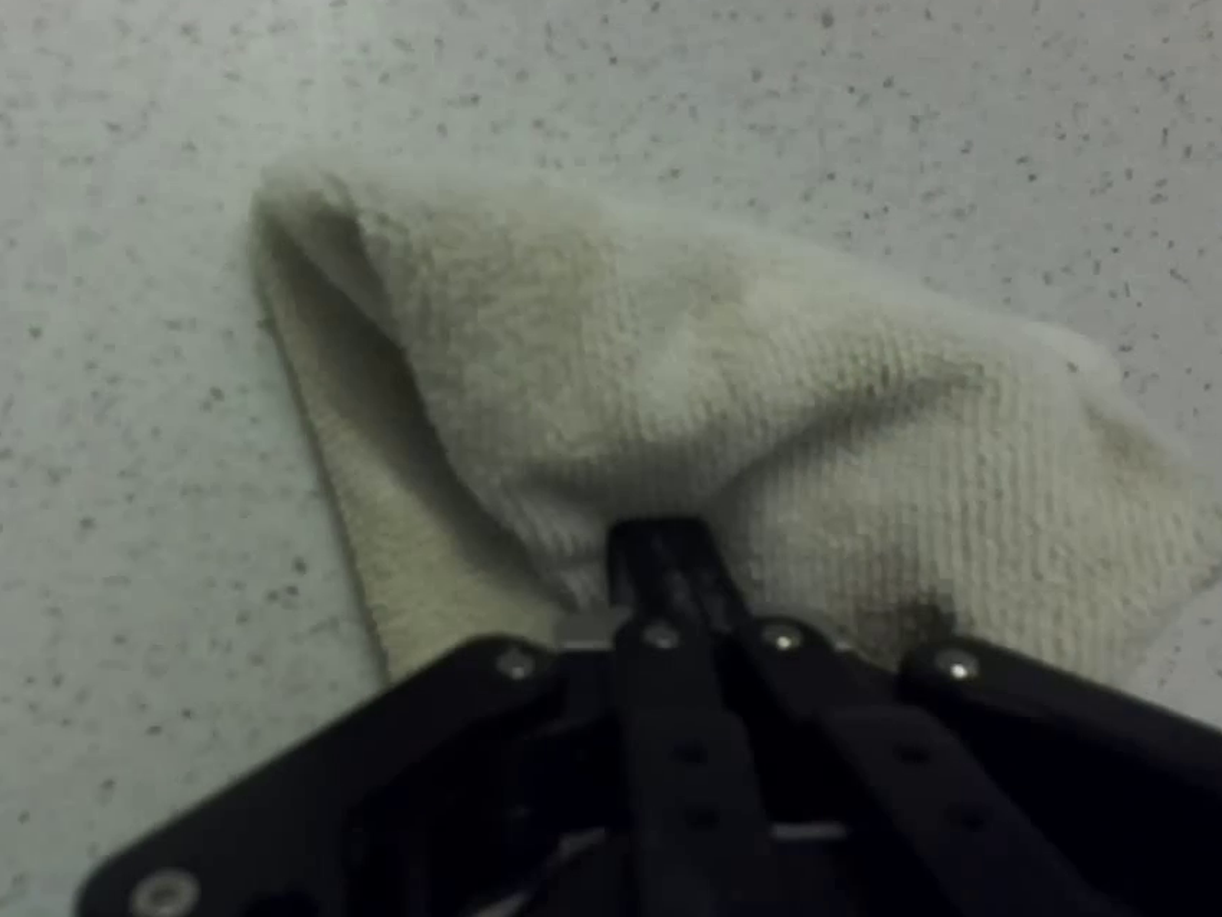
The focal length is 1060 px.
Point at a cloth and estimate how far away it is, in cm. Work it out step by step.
Position in the image: (831, 409)
Edge pixels: (299, 413), (1146, 421)
Size in the image = sqrt((1146 - 299)**2 + (421 - 413)**2) = 847 px
Real size ~ 12.4 cm
Depth = focal length * real size / size in the image = 1060 * 12.4 / 847 = 15.5 cm
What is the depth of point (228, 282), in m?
0.164
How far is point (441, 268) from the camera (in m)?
0.145
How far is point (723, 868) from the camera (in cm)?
8.2
